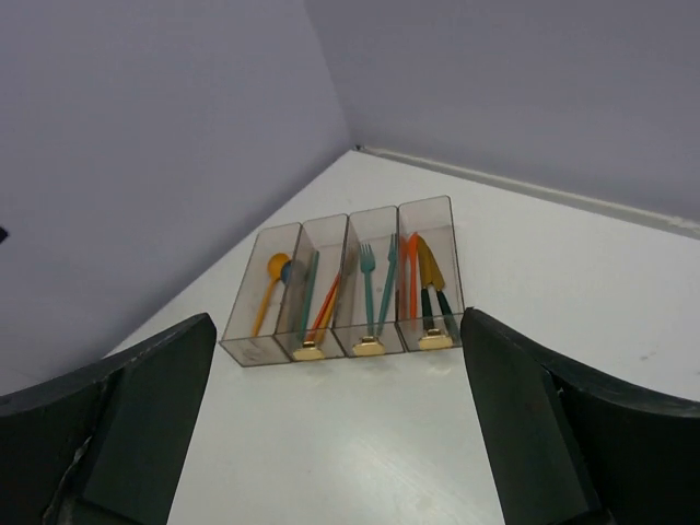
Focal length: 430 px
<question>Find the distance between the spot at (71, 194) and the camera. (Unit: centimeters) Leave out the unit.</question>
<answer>61.8</answer>
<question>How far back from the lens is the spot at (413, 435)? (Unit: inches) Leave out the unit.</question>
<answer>18.1</answer>
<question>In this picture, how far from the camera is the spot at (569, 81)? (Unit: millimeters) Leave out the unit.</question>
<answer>548</answer>
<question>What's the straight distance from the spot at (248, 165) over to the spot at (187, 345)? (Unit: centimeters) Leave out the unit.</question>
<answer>71.9</answer>
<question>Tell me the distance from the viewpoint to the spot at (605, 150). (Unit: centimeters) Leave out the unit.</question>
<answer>57.6</answer>
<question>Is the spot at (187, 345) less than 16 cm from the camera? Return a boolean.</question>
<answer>True</answer>
